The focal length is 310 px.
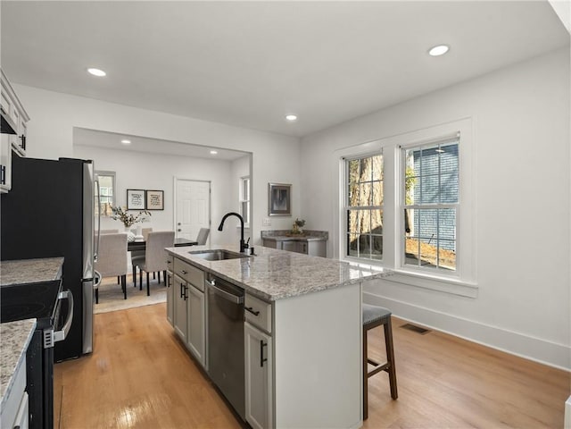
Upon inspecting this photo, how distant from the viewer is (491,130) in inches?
110

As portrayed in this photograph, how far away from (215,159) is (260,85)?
4.43 m

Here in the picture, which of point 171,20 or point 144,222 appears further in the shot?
point 144,222

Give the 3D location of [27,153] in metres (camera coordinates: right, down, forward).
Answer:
(-2.59, -0.61, 3.06)

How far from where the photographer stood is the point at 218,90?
3223 millimetres

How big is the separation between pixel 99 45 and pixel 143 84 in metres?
0.70

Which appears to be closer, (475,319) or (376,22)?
(376,22)

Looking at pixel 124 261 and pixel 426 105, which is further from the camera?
pixel 124 261

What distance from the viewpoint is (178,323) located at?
2809 millimetres

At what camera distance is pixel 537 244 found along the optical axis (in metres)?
2.52

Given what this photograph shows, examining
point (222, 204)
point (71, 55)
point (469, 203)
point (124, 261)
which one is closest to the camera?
point (71, 55)

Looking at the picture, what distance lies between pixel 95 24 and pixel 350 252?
371 centimetres

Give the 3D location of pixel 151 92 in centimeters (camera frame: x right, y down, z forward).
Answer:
(-143, -129, 324)

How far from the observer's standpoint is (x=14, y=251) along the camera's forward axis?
232cm

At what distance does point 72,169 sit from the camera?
2559 millimetres

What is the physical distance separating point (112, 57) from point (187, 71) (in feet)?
1.96

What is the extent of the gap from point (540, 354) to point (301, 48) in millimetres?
3146

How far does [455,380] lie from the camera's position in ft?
7.39

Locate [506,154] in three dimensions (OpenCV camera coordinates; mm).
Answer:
(1945, -530, 2691)

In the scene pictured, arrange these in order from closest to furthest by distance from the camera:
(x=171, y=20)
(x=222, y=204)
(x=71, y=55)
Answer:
(x=171, y=20) < (x=71, y=55) < (x=222, y=204)

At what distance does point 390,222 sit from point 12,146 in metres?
3.69

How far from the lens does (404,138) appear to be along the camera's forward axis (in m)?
3.53

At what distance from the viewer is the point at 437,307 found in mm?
3230
